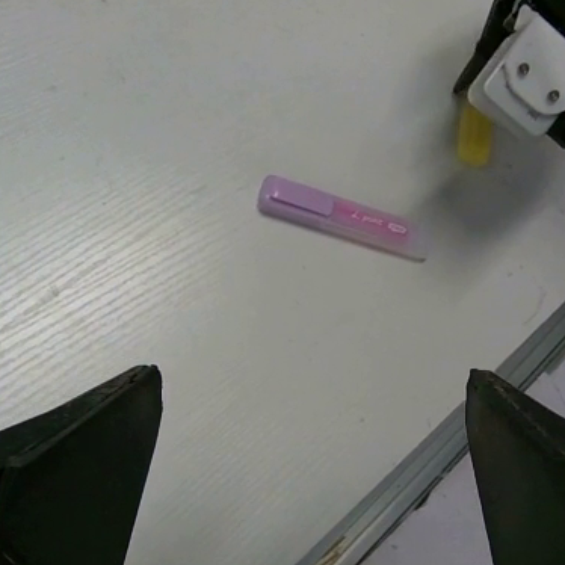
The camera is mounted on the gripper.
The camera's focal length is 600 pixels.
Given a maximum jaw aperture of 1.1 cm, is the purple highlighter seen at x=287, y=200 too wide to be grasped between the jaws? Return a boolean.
true

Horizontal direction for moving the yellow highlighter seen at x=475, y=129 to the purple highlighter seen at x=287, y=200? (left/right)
left

